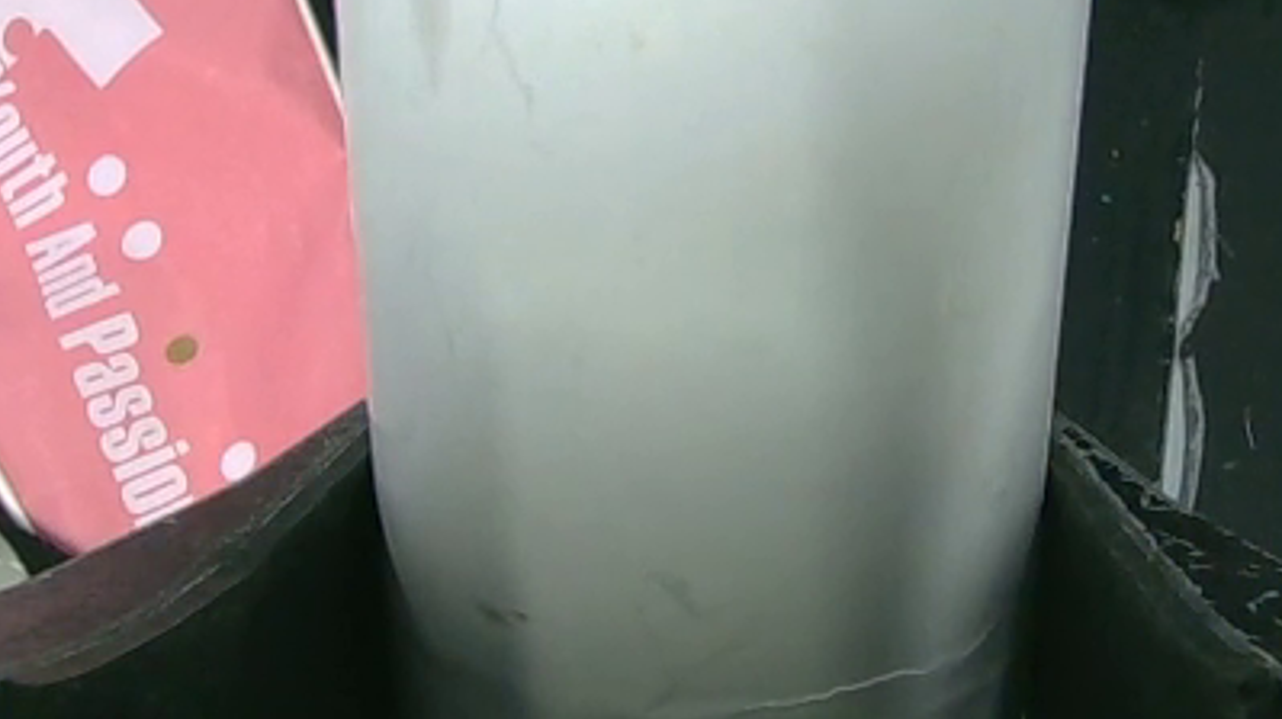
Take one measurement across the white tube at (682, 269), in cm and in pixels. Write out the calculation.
Actual size ~ 5.5 cm
Opposite edges: (367, 269), (1061, 269)
Apparent size = 1061 - 367 = 694 px
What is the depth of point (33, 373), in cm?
32.4
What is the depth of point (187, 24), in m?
0.363
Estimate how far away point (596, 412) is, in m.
0.089
